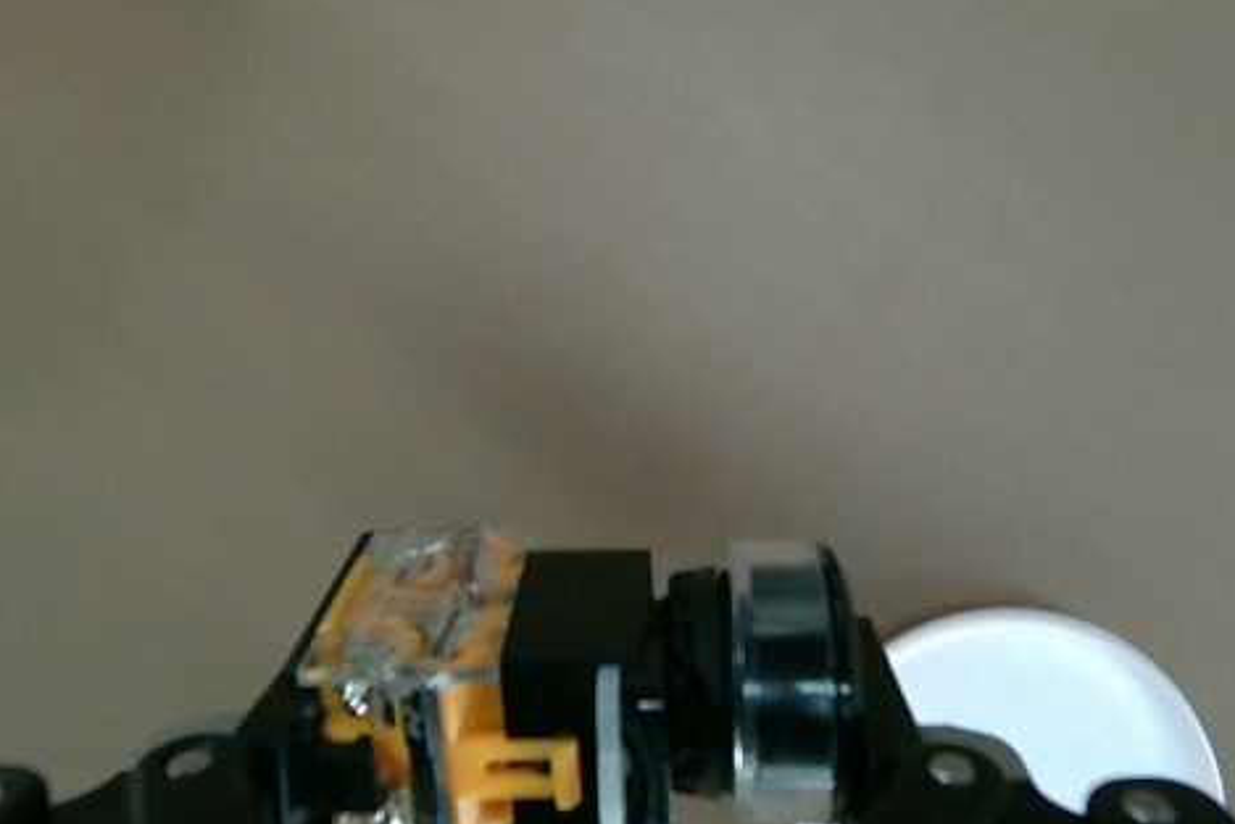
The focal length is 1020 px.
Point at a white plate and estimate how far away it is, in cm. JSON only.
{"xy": [1086, 712], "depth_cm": 45.3}
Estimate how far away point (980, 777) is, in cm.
10.9
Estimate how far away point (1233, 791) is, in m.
0.45
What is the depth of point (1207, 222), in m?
0.45
